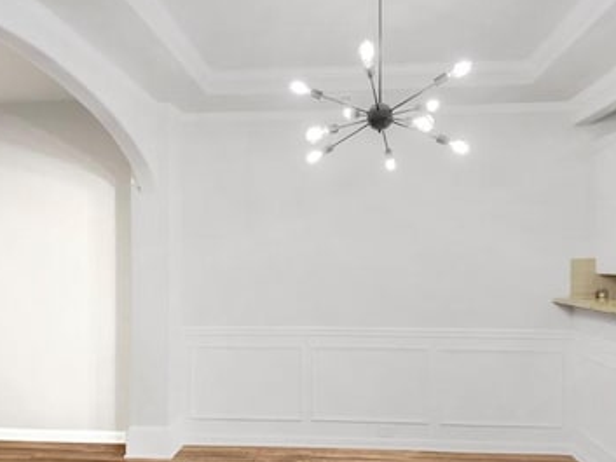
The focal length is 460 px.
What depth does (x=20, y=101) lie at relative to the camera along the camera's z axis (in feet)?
13.4

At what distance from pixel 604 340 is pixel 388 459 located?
69.5 inches

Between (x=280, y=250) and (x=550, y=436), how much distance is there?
2623 mm

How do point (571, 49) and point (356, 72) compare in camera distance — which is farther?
point (356, 72)

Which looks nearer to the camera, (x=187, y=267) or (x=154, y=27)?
(x=154, y=27)

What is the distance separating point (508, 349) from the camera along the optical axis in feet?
11.9

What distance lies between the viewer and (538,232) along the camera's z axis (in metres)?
3.69

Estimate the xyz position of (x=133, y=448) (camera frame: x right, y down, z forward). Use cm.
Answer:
(-137, 173, 349)

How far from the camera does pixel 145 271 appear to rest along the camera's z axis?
12.0 ft

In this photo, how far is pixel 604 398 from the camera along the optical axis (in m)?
3.09

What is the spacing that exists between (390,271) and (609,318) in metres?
1.57

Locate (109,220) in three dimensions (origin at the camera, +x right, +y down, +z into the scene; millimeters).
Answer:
(-1703, -65, 3987)

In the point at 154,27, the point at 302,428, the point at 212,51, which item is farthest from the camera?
the point at 302,428

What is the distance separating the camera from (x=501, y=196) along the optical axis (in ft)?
12.3

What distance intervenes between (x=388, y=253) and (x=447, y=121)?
1168mm

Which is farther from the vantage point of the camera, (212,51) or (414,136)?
(414,136)

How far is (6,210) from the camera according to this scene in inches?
160

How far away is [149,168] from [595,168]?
3451 millimetres

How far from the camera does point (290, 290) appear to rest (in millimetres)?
3845

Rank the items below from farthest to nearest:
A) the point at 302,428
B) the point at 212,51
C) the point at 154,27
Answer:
the point at 302,428 → the point at 212,51 → the point at 154,27

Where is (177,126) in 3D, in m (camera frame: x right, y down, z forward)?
(-1.09, -0.84, 3.94)

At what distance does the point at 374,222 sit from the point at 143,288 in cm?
193

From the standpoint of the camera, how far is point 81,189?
4015 mm
